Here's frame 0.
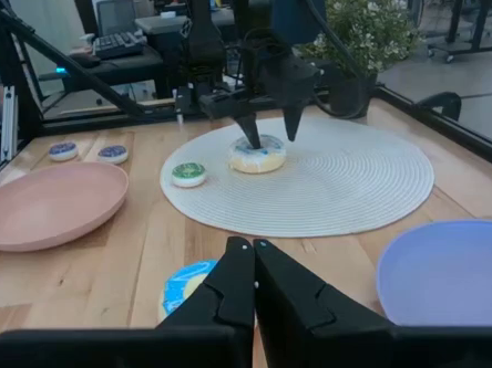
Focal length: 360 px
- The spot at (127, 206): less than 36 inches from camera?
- Yes
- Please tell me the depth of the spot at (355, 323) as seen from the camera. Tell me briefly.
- I'd say 2.3 inches.
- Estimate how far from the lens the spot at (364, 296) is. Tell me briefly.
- Its depth is about 12.0 inches.
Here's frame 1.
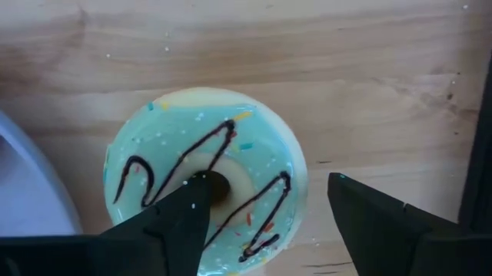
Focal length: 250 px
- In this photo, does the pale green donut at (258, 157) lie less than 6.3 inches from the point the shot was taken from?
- Yes
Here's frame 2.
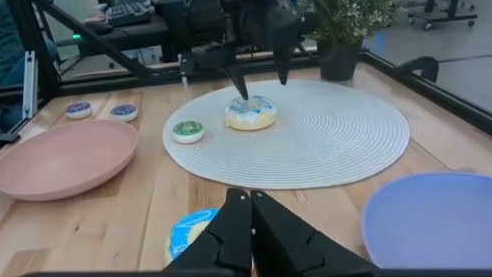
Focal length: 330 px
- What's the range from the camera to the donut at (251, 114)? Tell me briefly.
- Roughly 19.9 inches from the viewpoint.
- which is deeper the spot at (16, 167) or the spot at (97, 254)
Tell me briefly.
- Farther: the spot at (16, 167)
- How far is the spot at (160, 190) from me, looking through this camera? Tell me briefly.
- I'd say 15.2 inches.
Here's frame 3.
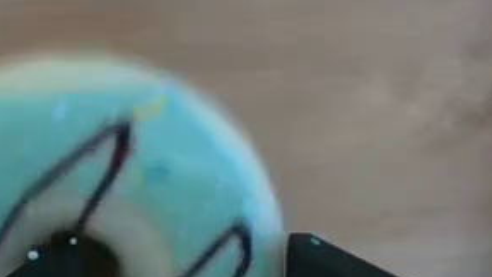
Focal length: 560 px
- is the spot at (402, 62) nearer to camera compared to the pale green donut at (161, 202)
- No
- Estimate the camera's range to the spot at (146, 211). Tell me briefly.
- Its depth is about 3.7 inches.
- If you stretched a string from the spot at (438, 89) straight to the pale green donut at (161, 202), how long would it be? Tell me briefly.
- That's roughly 2.8 inches.
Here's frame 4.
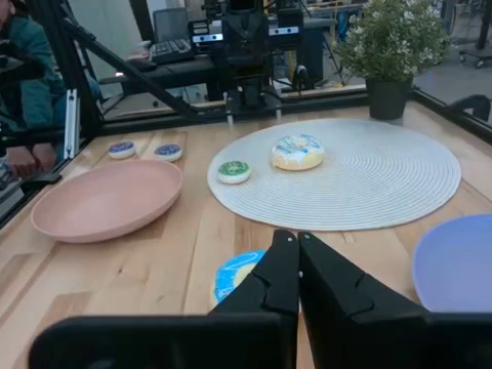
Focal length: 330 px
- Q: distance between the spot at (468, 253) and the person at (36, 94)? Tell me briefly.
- Roughly 33.6 inches.
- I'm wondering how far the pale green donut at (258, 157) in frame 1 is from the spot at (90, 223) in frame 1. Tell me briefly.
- 3.8 inches
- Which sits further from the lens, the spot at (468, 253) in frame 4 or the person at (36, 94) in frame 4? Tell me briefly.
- The person at (36, 94) in frame 4, by depth.
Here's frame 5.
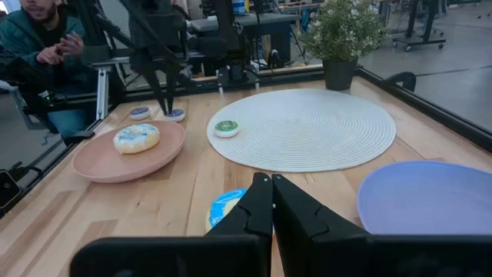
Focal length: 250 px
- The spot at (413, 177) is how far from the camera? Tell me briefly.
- I'd say 12.7 inches.
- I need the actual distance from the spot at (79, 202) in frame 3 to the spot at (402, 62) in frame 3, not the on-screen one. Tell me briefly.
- I'd say 3.1 inches.
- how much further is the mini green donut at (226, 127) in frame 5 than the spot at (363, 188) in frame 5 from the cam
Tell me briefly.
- 7.8 inches behind.
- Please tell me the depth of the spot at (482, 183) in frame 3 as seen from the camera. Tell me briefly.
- 5.6 inches from the camera.
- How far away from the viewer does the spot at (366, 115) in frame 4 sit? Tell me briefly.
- I'd estimate 26.9 inches.
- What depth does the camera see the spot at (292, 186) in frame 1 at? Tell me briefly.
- Roughly 3.7 inches from the viewpoint.
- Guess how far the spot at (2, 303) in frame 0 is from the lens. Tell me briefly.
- I'd say 12.3 inches.
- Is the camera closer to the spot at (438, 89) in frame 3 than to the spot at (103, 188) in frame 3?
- No
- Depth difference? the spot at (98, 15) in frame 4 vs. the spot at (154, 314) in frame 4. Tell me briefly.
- The spot at (98, 15) in frame 4 sits 105.9 inches further back.
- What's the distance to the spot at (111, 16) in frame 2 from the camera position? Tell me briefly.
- I'd estimate 46.3 inches.
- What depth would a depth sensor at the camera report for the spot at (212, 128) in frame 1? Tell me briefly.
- Its depth is about 3.5 inches.
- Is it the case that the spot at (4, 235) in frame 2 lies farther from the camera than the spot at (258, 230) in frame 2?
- Yes
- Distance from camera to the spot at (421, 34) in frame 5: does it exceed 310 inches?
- No
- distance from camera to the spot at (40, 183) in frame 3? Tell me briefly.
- It's about 3.5 inches away.
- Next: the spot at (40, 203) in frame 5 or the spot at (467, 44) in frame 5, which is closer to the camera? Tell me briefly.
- That's the spot at (40, 203) in frame 5.
